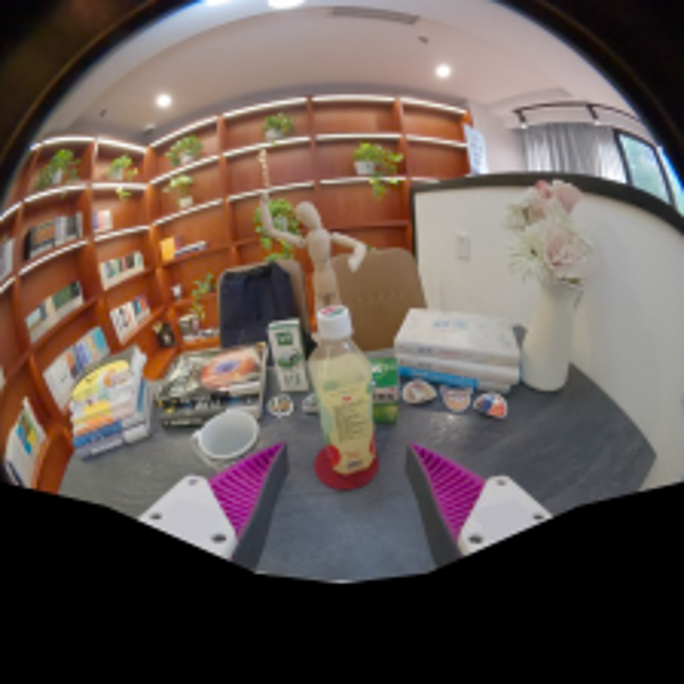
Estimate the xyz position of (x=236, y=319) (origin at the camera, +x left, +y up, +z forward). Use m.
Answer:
(0.435, 0.088, 1.024)

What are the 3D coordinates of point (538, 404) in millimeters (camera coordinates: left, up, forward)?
(-351, -115, 372)

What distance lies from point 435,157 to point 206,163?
2125mm

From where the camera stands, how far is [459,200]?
2.657 ft

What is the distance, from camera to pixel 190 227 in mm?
2018

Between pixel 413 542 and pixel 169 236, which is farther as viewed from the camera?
pixel 169 236

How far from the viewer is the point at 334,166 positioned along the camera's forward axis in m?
1.991

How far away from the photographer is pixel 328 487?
0.306 meters

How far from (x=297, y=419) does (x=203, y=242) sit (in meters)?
2.282

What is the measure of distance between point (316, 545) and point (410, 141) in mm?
2772

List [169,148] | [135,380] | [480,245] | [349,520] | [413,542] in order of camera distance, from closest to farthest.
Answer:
1. [413,542]
2. [349,520]
3. [135,380]
4. [480,245]
5. [169,148]

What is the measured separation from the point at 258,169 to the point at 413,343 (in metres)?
2.247

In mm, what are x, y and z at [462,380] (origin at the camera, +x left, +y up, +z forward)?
(-211, -70, 438)

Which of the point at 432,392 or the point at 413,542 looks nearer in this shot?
the point at 413,542

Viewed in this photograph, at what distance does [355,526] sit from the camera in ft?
0.820

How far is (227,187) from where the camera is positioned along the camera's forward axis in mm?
1838

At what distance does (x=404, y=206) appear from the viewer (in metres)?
2.187

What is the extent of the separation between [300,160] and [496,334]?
2241mm

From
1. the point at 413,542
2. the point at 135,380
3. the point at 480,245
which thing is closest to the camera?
the point at 413,542

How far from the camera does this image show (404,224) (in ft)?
7.308

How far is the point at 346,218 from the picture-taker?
2210 millimetres

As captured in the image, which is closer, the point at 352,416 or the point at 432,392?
the point at 352,416

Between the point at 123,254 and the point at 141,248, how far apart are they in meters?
0.325
